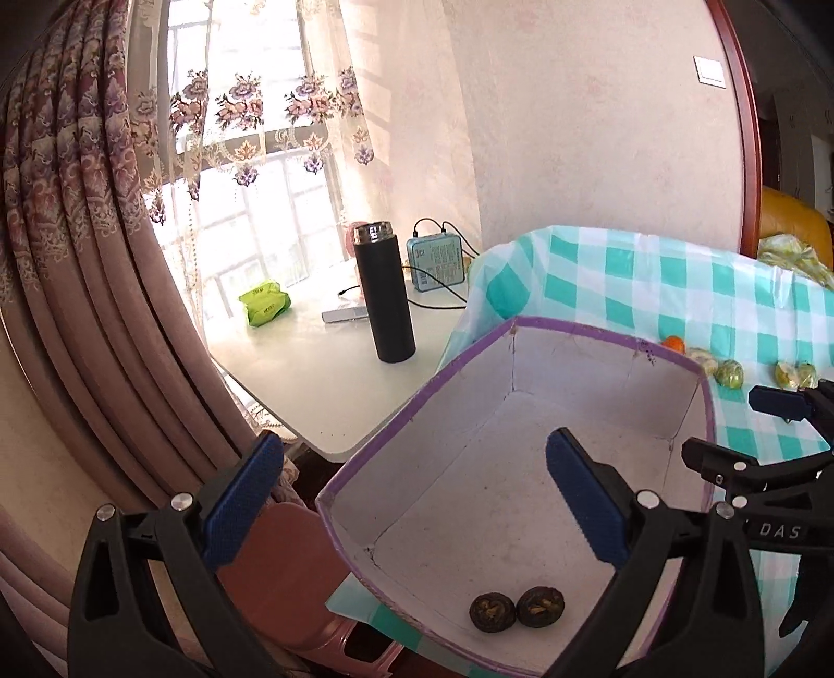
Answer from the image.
Which would a tape measure from the camera show a smaller reading for, the dark round fruit seen at (490,613) or the black bottle seen at (375,243)?
=> The dark round fruit.
Someone ordered these by distance from the lens, farthest first: the dark round fruit seen at (490,613), then the black bottle seen at (375,243). Is that correct or wrong?
=> Wrong.
